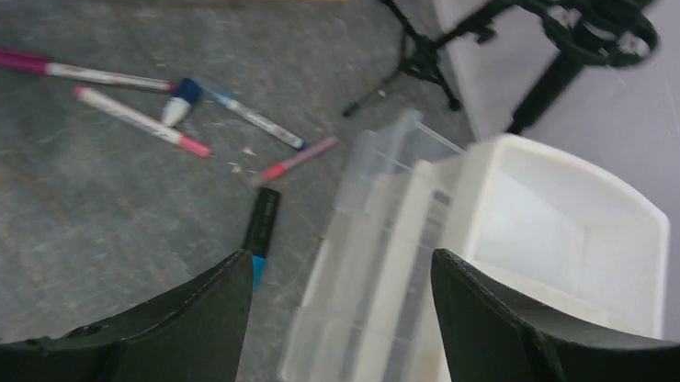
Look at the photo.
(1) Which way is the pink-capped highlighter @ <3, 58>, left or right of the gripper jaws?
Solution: Left for the pink-capped highlighter @ <3, 58>.
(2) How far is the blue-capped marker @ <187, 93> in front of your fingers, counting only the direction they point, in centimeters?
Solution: 25.1 centimeters from the fingertips.
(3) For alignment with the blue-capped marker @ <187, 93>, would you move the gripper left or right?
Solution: Left, I think.
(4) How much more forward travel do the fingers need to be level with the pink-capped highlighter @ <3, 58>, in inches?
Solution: Approximately 8.7 inches.
